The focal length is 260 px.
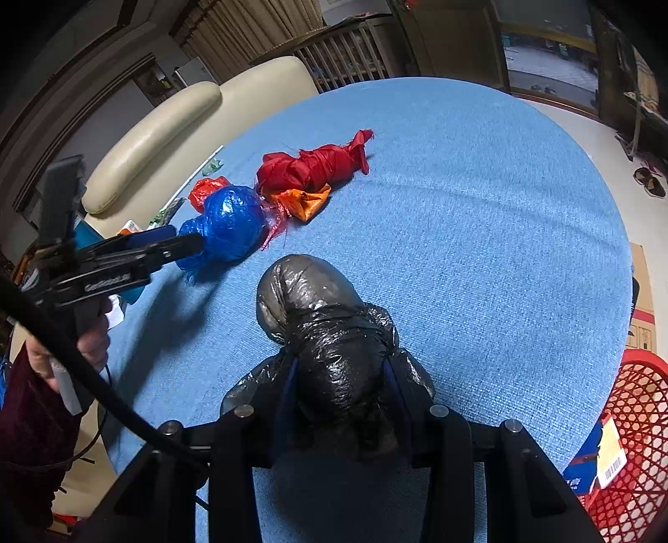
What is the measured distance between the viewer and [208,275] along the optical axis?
0.842ft

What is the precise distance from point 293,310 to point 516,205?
0.177 meters

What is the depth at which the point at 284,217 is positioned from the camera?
231 mm

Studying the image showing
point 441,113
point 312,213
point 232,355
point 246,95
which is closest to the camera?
point 232,355

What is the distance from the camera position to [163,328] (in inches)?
9.76

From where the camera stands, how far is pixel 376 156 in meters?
0.250

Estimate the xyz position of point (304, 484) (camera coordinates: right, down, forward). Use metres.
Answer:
(-0.019, 0.108, 0.115)

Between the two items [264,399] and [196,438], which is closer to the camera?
[196,438]

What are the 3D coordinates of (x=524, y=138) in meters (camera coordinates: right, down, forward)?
(0.204, -0.170, 0.186)

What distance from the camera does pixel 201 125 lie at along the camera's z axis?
55.0 cm

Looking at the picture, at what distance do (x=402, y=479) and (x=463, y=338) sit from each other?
81mm

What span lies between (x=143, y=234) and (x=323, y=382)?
9.02 inches

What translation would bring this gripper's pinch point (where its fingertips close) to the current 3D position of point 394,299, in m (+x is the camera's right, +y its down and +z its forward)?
(0.034, -0.033, 0.027)

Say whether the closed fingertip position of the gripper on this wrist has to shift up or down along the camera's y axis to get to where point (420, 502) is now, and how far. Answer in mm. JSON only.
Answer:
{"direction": "down", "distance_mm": 65}

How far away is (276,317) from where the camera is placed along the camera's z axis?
12.8cm

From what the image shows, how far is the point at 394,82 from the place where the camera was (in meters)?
0.403

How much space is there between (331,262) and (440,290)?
3.29 inches

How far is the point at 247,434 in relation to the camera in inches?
2.62

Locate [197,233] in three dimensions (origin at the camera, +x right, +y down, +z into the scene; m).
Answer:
(-0.114, -0.049, 0.183)

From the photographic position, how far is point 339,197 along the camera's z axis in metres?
0.232

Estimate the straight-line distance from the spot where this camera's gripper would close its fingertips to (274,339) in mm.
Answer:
37

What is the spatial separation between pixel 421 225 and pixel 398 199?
0.128 ft

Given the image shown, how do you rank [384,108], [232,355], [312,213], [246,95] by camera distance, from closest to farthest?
1. [232,355]
2. [312,213]
3. [384,108]
4. [246,95]

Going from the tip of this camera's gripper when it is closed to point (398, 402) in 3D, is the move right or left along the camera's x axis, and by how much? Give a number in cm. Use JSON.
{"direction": "right", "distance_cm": 2.0}

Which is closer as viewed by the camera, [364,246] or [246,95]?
[364,246]

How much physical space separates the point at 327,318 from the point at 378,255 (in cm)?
8.0

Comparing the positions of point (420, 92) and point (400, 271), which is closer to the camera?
point (400, 271)
